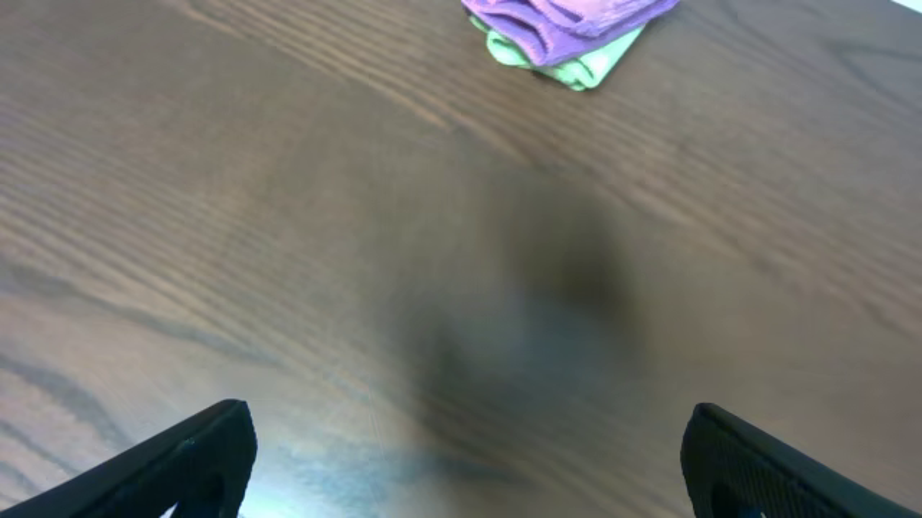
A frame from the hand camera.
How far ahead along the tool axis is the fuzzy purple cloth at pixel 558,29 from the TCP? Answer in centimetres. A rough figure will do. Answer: The fuzzy purple cloth at pixel 558,29: 25 centimetres.
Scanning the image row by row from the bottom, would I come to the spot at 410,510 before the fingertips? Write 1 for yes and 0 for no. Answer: 1.
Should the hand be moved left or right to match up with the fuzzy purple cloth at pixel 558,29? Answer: Right, no doubt.
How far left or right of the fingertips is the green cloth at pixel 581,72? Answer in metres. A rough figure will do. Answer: About 0.08 metres to the right, I think.
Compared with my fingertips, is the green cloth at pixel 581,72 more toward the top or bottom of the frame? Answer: The green cloth at pixel 581,72 is closer to the top edge than the fingertips.
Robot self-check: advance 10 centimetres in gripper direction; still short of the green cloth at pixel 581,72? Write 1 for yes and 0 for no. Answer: 1
